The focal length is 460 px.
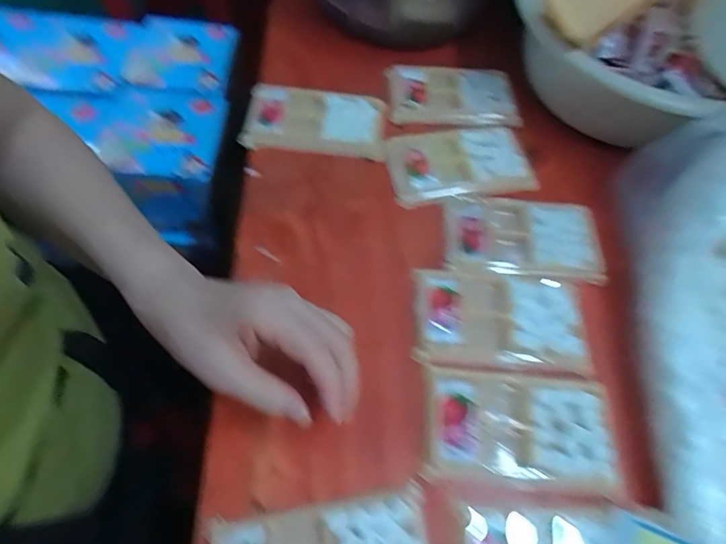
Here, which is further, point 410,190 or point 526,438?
point 410,190

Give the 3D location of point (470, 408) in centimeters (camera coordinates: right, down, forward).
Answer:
(7.8, 9.9, 33.5)

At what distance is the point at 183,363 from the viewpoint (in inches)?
10.77

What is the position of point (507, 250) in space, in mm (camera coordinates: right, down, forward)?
(128, -19, 405)

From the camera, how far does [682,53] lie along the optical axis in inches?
15.91

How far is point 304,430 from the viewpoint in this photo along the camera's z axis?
33.4 cm

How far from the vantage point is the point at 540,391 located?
0.345 meters

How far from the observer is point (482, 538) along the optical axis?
0.989 feet

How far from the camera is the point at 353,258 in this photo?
40.2 cm

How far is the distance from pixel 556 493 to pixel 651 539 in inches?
2.28

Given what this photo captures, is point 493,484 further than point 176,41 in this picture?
No

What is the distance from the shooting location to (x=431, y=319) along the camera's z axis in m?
0.368

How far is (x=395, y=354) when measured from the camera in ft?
1.184

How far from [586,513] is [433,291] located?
186mm

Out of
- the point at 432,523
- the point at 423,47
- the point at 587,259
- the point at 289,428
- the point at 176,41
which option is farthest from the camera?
the point at 176,41

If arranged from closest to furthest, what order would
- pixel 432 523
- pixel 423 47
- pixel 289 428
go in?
1. pixel 432 523
2. pixel 289 428
3. pixel 423 47

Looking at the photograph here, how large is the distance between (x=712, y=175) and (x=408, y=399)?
0.290 m

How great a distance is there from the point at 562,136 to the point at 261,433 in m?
0.423

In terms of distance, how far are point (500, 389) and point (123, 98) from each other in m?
0.643

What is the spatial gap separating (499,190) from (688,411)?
0.759 feet

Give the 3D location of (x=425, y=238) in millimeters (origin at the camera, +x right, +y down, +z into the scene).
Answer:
(56, -30, 408)

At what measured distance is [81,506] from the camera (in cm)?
36.0

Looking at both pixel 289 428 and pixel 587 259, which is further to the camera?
pixel 587 259
